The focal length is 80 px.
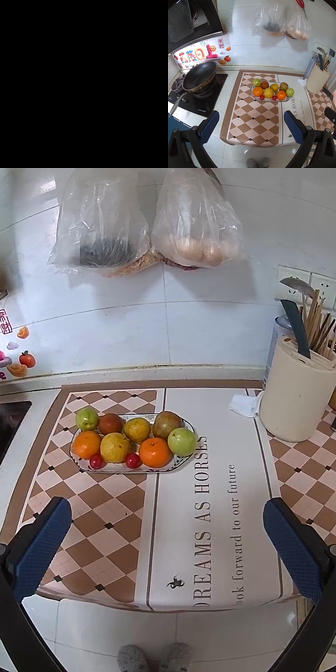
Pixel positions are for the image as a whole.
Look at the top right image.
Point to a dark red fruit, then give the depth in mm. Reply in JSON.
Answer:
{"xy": [265, 85], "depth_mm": 503}

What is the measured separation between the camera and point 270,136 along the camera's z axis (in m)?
0.334

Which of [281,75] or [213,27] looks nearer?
[213,27]

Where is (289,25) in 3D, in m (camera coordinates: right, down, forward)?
(0.223, -0.352, 0.335)

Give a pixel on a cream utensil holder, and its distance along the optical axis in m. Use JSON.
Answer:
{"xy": [317, 81], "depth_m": 0.426}

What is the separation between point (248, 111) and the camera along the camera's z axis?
17.48 inches

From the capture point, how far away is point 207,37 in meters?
0.409

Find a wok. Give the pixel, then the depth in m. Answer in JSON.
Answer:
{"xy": [199, 77], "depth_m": 0.566}

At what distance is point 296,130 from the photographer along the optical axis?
0.225 feet

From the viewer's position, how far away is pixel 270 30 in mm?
352

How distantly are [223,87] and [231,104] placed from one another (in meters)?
0.175

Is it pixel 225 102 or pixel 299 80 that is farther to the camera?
pixel 299 80

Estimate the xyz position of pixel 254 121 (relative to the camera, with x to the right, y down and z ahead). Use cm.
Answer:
(1.3, 20.3, 39.9)

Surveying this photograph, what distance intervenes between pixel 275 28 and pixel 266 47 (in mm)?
202

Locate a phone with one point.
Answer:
(328, 92)

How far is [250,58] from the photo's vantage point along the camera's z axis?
62.8 centimetres

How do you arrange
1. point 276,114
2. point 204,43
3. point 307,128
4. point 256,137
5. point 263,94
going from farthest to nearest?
point 204,43 > point 263,94 > point 276,114 > point 256,137 > point 307,128

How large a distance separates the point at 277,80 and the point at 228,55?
1.488 feet

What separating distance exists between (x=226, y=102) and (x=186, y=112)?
35.2 centimetres

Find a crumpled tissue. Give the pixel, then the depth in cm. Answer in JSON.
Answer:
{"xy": [301, 82], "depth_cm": 57.6}

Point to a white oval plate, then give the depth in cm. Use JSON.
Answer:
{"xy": [287, 100], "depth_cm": 45.0}

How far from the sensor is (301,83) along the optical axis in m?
0.569

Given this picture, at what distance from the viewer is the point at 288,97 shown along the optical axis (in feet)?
1.574
